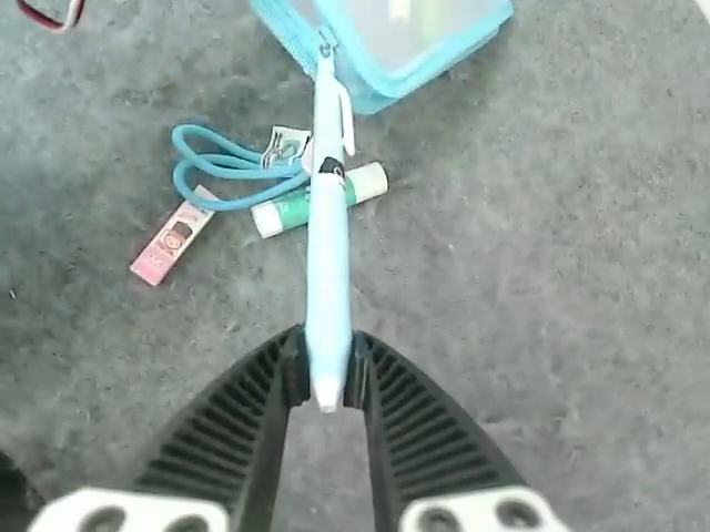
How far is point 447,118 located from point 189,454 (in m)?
0.29

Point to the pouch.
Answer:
(411, 33)

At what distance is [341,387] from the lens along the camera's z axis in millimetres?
126

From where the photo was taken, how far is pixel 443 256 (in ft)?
1.06

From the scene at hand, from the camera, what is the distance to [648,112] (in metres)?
0.38

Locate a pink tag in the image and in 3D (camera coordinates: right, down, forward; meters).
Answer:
(166, 237), at (-0.106, -0.015, 0.268)

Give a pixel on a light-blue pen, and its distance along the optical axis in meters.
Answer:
(326, 245), 0.146 meters

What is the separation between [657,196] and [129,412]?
0.38m

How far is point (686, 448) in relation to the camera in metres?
0.35

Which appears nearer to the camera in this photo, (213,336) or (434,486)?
(434,486)

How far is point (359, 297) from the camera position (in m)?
0.31

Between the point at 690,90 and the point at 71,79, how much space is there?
436mm

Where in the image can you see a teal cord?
[210, 165]

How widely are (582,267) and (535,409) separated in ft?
0.34

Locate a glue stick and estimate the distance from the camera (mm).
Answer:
(371, 182), 302 mm

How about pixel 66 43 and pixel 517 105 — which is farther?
pixel 517 105

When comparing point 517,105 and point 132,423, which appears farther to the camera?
point 517,105

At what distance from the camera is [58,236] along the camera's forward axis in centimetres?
27.2

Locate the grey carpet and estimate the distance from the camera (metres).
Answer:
(555, 277), 0.343 metres

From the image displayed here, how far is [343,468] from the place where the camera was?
293 millimetres

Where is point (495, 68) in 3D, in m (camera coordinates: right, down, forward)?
(0.091, -0.139, 0.350)

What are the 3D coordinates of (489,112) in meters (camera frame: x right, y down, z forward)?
(0.085, -0.106, 0.345)

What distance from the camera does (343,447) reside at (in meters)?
0.29
